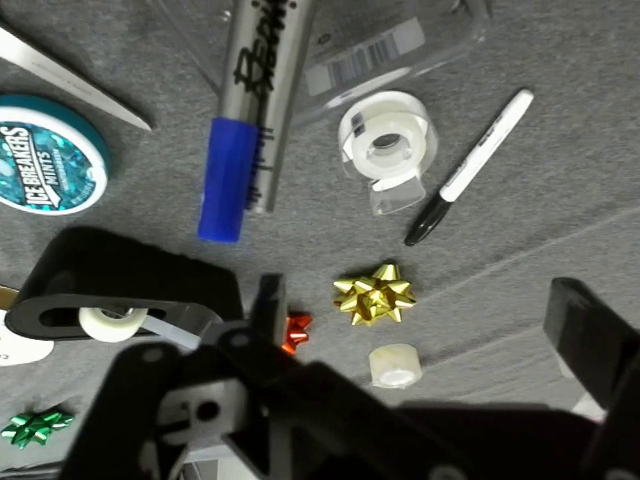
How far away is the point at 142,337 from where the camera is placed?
0.453m

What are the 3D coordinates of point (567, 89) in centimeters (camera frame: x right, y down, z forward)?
(14.9, -9.0, 29.2)

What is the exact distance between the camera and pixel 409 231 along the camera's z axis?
381mm

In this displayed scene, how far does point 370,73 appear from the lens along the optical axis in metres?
0.273

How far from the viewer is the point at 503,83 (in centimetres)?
28.5

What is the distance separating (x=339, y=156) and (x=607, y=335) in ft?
0.706

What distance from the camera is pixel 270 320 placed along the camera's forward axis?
0.418 ft

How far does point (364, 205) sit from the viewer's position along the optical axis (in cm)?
35.4

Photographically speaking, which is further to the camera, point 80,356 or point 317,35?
point 80,356

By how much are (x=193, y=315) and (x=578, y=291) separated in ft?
0.902

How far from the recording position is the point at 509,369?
0.595 m

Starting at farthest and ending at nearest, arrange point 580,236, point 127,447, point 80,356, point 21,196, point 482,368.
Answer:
point 482,368 > point 80,356 > point 580,236 > point 21,196 > point 127,447

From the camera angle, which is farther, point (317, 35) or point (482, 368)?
point (482, 368)

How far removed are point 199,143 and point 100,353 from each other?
0.925ft

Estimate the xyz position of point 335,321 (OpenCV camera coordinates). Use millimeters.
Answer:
(15, 78, 472)

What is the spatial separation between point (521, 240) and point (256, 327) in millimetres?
333

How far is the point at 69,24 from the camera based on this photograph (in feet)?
0.786

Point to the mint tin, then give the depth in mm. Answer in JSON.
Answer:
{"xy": [33, 157], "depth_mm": 276}
